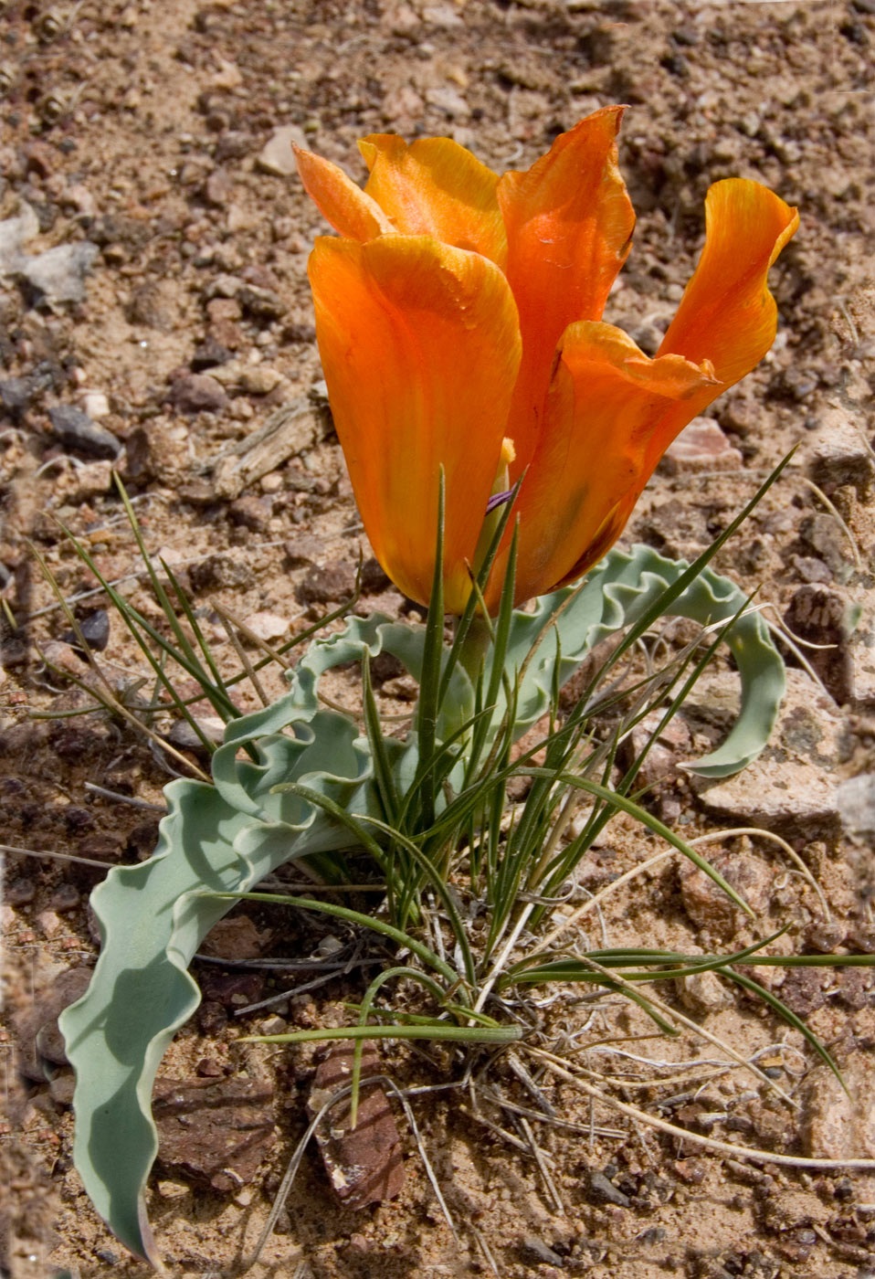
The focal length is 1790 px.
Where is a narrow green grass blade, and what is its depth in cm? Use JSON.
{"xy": [431, 669], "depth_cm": 25.1}
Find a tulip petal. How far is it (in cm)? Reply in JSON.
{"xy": [417, 394], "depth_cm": 23.8}
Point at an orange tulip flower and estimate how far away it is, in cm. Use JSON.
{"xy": [516, 348], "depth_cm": 23.0}
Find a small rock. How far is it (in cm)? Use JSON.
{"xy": [363, 1144], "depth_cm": 25.8}
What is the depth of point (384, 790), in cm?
26.0
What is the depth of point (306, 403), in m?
0.375
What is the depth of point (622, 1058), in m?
0.278
